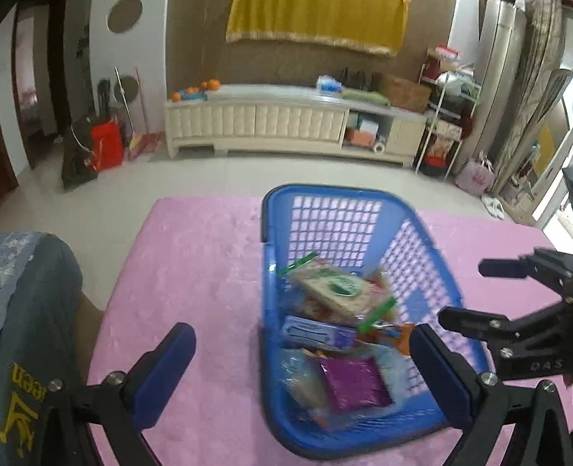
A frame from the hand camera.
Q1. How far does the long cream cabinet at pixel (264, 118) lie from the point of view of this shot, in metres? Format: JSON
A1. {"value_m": 1.403}

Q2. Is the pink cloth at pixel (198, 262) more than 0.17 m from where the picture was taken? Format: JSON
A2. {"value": true}

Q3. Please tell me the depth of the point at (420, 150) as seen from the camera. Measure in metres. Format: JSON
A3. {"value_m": 1.582}

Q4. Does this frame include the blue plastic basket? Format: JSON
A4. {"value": true}

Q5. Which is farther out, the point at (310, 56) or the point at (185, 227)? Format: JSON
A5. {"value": "point at (310, 56)"}

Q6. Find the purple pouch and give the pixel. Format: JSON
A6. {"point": [356, 381]}

